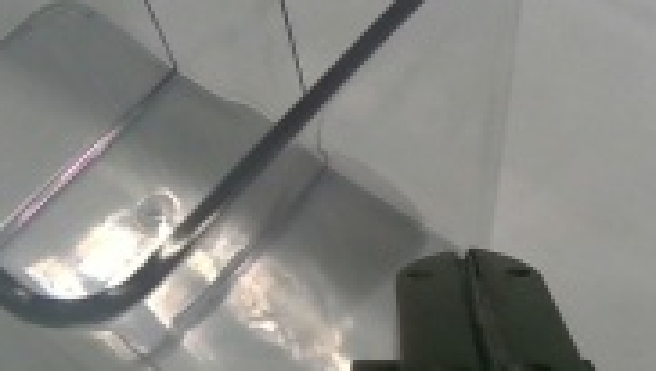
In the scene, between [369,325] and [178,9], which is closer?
[369,325]

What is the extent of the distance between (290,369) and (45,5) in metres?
0.12

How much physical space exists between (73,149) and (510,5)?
10.2 cm

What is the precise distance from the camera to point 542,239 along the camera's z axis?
14.9 cm

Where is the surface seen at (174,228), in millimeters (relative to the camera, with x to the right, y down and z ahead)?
(-30, 9, 162)

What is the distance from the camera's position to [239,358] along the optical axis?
0.14m

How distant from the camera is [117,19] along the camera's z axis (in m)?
0.20

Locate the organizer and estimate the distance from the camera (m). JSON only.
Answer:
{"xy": [117, 113], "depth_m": 0.180}

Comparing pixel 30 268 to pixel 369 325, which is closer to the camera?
pixel 369 325

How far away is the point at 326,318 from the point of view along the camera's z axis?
0.14m

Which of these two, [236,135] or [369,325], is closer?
[369,325]

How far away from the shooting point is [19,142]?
0.18 metres

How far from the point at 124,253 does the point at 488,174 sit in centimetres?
7.5

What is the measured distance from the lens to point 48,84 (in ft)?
0.61

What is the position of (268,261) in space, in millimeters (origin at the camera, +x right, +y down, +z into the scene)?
(-11, 15, 150)

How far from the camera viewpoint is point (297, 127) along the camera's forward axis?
0.561 feet

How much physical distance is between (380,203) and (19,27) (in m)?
0.10

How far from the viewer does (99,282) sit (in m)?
0.16
